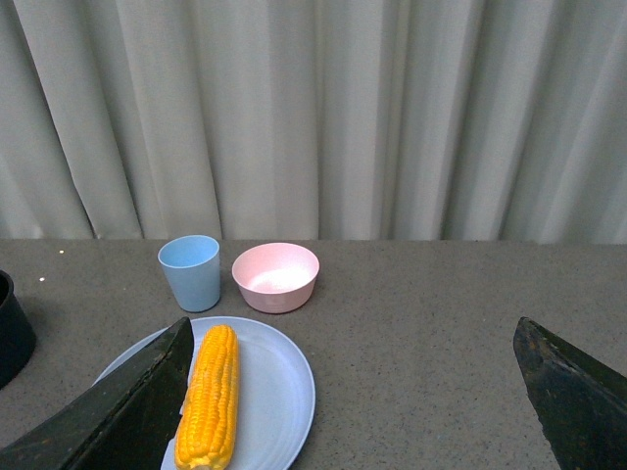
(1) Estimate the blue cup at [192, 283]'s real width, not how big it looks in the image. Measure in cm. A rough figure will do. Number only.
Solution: 7
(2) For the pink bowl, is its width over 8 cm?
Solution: yes
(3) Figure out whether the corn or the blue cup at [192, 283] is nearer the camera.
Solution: corn
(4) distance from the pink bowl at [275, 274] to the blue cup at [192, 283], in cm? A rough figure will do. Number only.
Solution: 14
